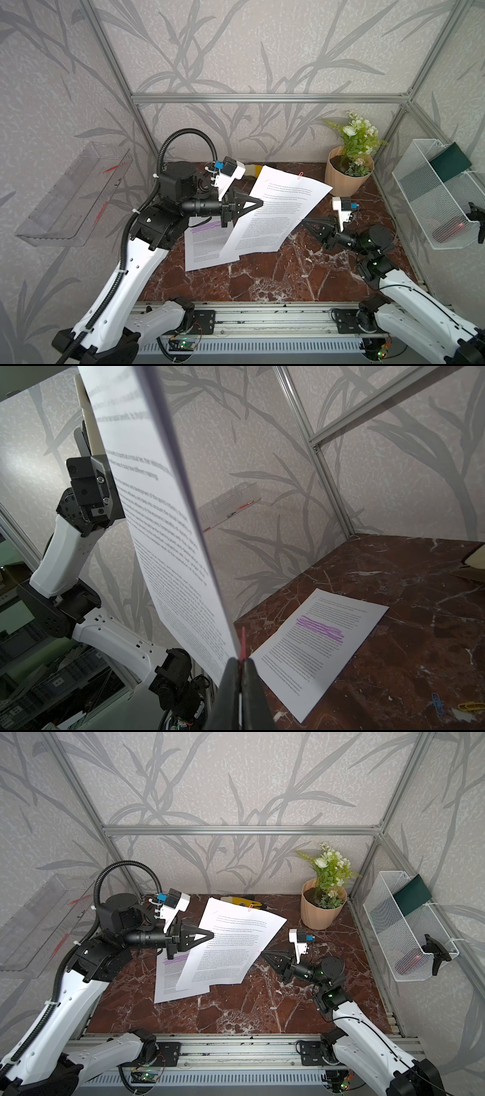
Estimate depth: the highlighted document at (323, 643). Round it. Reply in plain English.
Its depth is about 47 centimetres.
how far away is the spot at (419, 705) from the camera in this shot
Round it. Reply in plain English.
30 centimetres.
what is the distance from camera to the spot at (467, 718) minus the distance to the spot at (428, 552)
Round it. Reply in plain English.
I'd say -28 centimetres.
